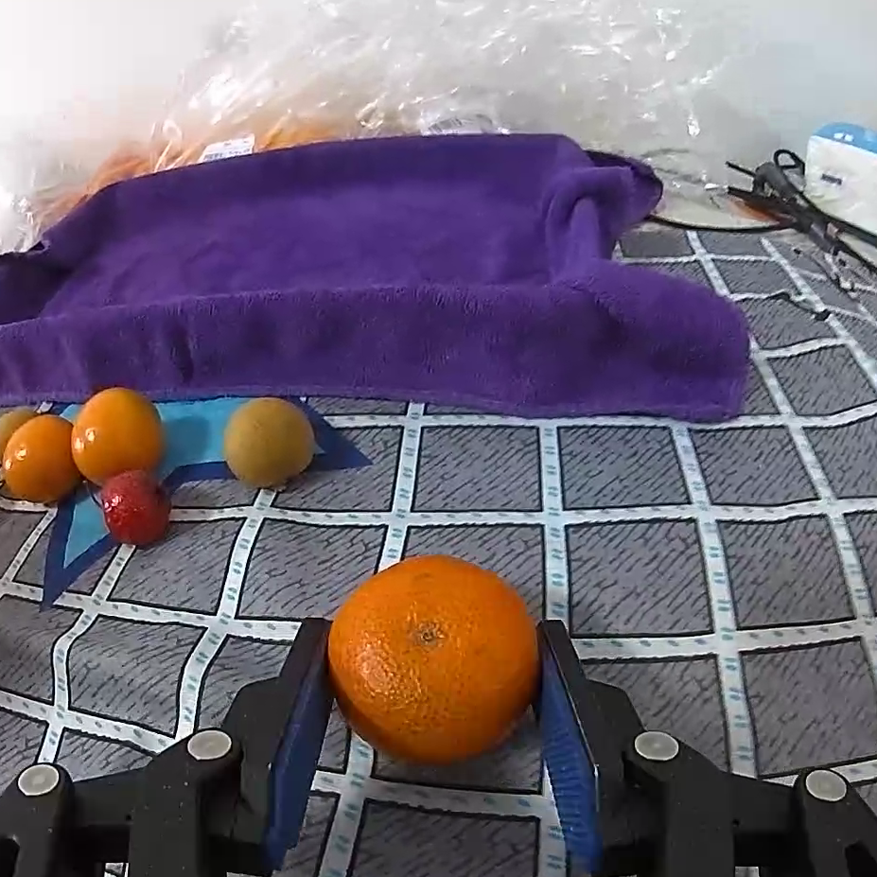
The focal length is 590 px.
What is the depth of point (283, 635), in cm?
13.9
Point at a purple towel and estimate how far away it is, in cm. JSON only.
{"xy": [492, 229], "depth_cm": 27.4}
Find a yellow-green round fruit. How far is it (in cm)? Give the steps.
Pixel: (271, 443)
Edge pixels: (223, 442), (314, 442)
Apparent size = 314 - 223 = 91 px
Actual size ≈ 2.8 cm
Distance = focal length * actual size / apparent size = 590 * 2.8 / 91 = 18.2 cm
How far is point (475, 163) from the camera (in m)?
0.307
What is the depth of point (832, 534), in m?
0.138
